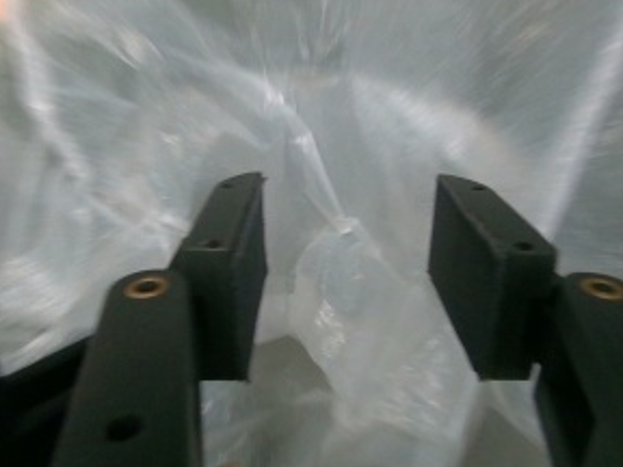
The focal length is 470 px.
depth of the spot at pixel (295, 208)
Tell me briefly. I'd estimate 11.0 inches.
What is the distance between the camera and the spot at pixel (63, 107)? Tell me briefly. I'd say 11.5 inches.
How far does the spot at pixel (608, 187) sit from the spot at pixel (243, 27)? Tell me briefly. Roughly 9.8 inches.
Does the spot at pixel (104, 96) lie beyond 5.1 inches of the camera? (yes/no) Yes
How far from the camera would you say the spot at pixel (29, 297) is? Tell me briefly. Roughly 10.8 inches from the viewpoint.
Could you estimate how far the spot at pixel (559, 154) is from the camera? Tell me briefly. Roughly 11.2 inches.
